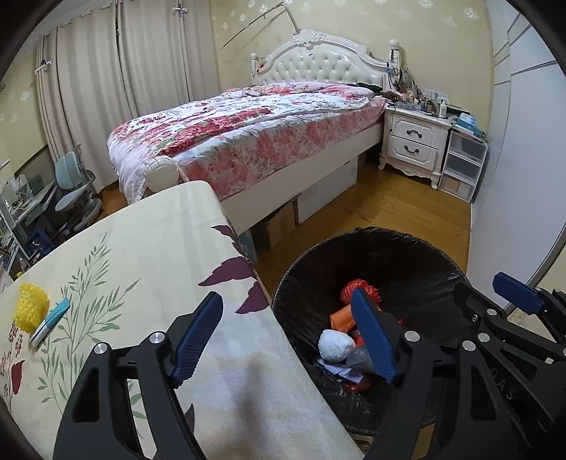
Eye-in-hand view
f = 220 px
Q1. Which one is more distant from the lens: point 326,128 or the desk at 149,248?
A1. point 326,128

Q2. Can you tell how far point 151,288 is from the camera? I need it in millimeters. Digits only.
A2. 175

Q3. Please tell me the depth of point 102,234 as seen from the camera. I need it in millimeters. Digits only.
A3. 250

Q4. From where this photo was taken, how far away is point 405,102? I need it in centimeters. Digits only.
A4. 132.2

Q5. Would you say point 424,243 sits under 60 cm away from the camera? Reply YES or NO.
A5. YES

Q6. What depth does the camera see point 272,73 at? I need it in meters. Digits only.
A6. 2.108

